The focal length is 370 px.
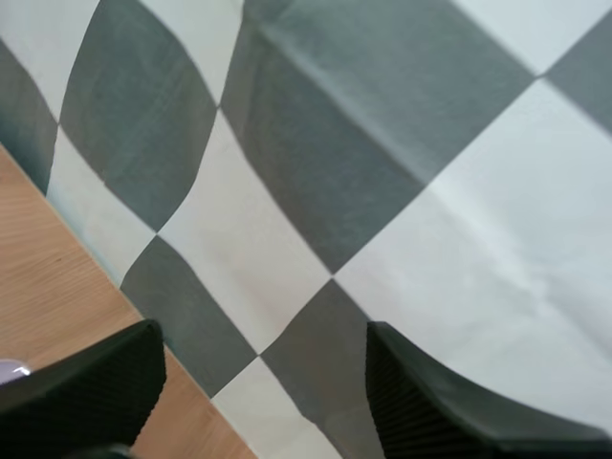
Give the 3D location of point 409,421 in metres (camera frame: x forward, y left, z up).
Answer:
(0.080, -0.022, -0.041)

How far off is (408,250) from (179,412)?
280 mm

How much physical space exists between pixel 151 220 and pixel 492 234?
0.303m

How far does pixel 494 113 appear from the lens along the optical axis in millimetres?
192

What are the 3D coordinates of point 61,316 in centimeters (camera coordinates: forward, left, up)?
(34.4, 23.1, -7.8)

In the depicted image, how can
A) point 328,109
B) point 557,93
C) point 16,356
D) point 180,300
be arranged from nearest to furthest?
point 557,93
point 328,109
point 16,356
point 180,300

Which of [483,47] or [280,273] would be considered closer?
[483,47]

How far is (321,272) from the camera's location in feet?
0.806

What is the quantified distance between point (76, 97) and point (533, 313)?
0.426m

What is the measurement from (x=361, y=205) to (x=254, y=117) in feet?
0.323

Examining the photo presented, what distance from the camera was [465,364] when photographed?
0.212m

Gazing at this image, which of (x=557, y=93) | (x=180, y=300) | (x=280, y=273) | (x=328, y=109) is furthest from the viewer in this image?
(x=180, y=300)

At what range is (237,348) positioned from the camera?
35.4cm

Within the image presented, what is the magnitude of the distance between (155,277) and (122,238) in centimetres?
5.3

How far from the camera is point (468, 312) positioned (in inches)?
8.17

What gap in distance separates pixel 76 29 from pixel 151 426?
37.4cm

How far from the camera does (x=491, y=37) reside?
0.619ft

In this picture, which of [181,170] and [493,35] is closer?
[493,35]

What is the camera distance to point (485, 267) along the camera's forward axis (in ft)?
0.661

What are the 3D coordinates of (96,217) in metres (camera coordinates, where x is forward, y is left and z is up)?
(0.391, 0.225, 0.017)

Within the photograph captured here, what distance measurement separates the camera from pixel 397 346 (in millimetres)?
93

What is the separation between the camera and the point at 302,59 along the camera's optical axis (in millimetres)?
221

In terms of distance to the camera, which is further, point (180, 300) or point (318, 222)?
point (180, 300)
